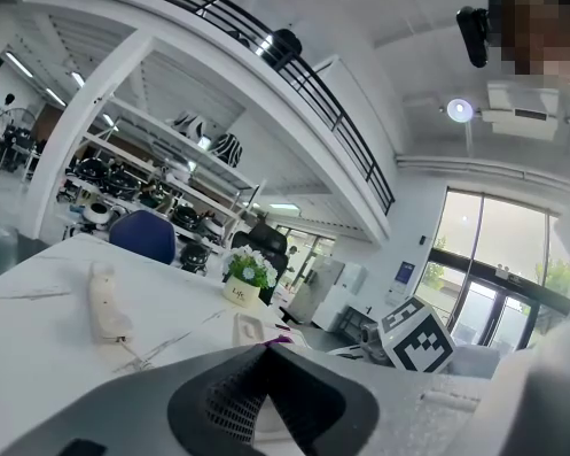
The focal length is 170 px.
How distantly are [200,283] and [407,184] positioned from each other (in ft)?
16.967

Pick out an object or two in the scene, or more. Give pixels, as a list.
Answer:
- railed mezzanine [204,5]

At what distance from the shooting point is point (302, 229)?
5.302 m

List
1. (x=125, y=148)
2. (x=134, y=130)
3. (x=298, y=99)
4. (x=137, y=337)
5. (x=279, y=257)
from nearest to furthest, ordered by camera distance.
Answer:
(x=137, y=337) < (x=279, y=257) < (x=298, y=99) < (x=134, y=130) < (x=125, y=148)

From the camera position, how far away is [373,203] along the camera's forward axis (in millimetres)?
3164

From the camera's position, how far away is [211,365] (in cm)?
6.1

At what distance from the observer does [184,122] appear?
60.94 inches

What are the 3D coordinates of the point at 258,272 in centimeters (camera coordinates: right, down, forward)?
(-8.2, 14.0, 52.4)

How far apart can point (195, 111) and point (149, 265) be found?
340.9 cm

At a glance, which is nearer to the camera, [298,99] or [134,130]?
[298,99]

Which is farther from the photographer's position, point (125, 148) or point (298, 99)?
point (125, 148)

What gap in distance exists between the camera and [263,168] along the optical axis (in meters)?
3.766

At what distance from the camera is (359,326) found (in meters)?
3.146

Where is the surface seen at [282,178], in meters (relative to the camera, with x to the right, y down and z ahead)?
(-0.043, -1.103, 3.869)

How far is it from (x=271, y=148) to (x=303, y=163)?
0.613 metres

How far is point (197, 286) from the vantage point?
49.0cm

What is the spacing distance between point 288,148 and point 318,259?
9.182 ft

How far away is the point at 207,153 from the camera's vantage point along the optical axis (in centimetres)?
165.5
